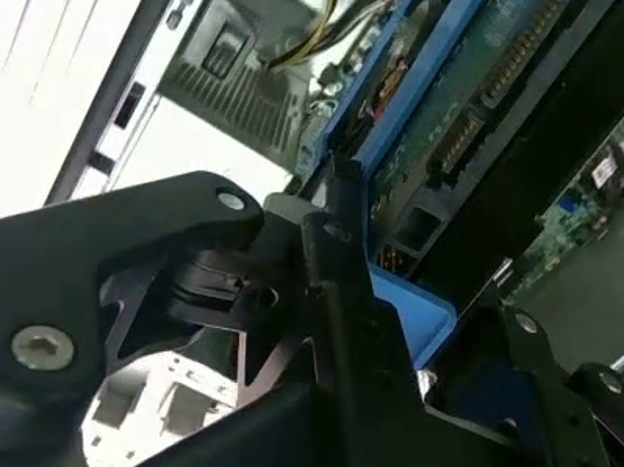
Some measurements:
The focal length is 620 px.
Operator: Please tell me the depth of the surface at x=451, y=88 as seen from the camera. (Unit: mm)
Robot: About 130 millimetres.
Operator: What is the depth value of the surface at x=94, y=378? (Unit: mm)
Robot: Looks like 69 millimetres.
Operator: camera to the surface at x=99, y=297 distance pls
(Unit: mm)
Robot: Maybe 79 millimetres.
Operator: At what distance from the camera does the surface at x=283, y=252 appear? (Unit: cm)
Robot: It's roughly 11.5 centimetres from the lens.
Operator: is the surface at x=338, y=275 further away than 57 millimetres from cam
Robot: Yep.
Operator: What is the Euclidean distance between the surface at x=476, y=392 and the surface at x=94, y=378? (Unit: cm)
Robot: Around 7.2 centimetres, point to point.
